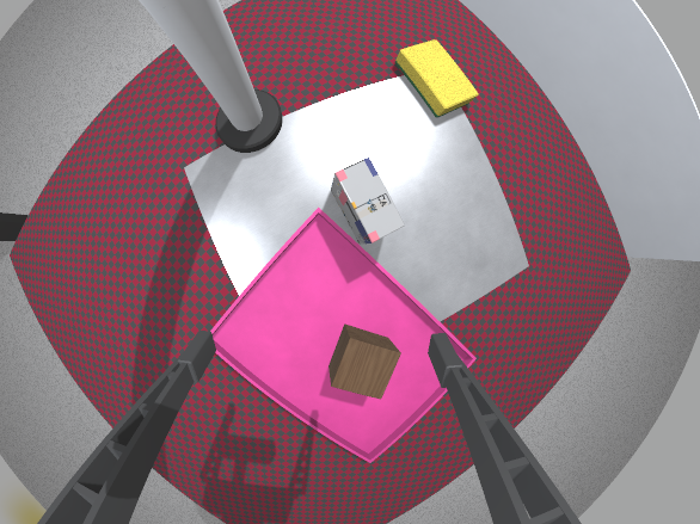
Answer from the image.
### Quick one: depth of the tray at (x=307, y=330)? [mm] Leave out the unit.
363

### What is the depth value of the cube at (x=362, y=362)? [mm] Leave out the unit.
308

### Tell me how far it is between the tray at (x=307, y=330) and the cube at (x=362, y=362). [mm] Leave out the unit.
91

### Would you say the sponge at (x=436, y=76) is behind the box at (x=366, y=202), depth-wise, from the camera's view? (Y/N)
Y

